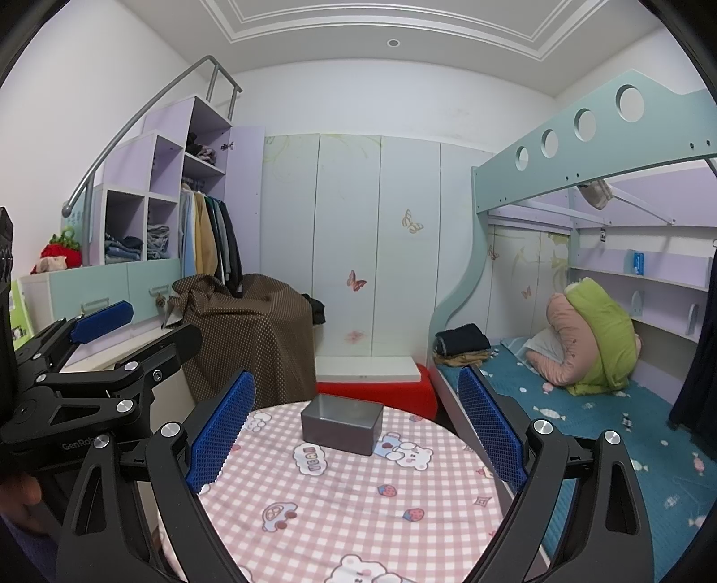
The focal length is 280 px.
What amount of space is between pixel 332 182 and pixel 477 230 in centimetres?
100.0

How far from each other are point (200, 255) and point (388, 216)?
113.8cm

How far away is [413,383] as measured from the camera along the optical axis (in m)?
1.51

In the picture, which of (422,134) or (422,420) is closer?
(422,420)

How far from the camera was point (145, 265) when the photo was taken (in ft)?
2.97

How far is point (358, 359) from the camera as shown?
5.831ft

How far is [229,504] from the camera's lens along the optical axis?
12.19 inches

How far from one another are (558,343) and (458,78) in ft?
6.60

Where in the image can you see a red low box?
(377, 395)

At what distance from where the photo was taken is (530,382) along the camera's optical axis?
123.4 cm

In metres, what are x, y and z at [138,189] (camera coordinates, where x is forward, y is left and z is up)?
(0.852, 0.915, 0.468)

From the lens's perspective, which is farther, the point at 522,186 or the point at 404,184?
the point at 404,184

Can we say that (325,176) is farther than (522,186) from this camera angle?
Yes

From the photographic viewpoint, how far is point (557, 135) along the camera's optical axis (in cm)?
69.8

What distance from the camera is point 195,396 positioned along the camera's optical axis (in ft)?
3.58

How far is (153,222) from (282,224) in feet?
2.72

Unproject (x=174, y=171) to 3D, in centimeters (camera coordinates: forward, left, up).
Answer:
(108.5, 90.2, 64.6)

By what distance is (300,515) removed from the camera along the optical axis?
313 millimetres
